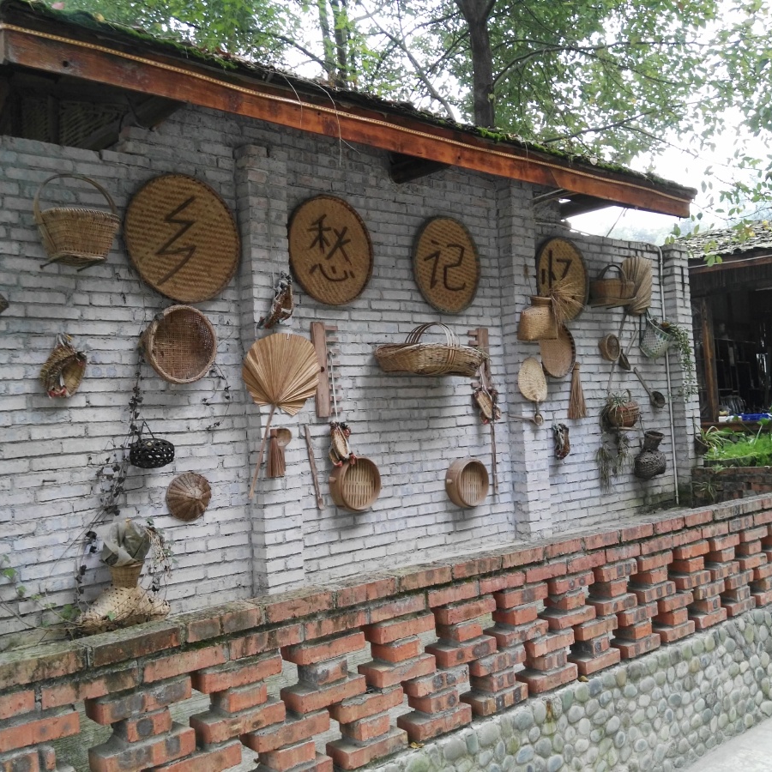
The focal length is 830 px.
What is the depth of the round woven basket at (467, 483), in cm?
531.2
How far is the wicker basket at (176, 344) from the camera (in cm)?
409.6
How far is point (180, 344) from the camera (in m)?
4.024
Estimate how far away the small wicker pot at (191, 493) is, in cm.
411.0
